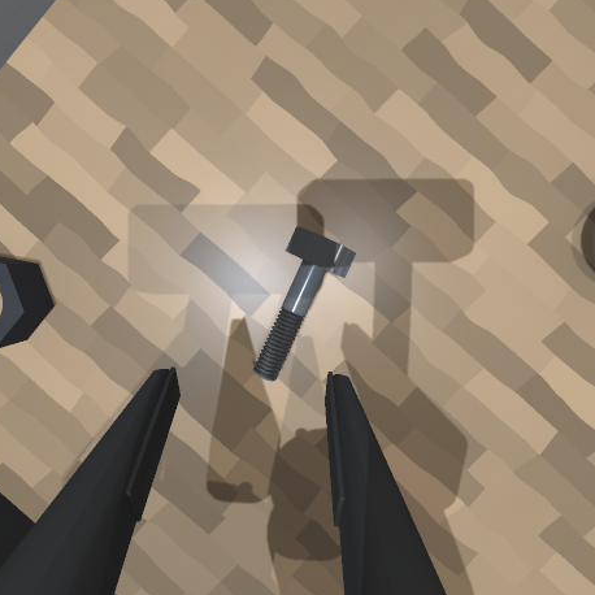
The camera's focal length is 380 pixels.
the surface at (570, 70) distance from viewpoint: 17 cm
the bolt at (300, 294) depth from viewpoint: 16 cm
depth reading for the surface at (91, 290): 18 cm
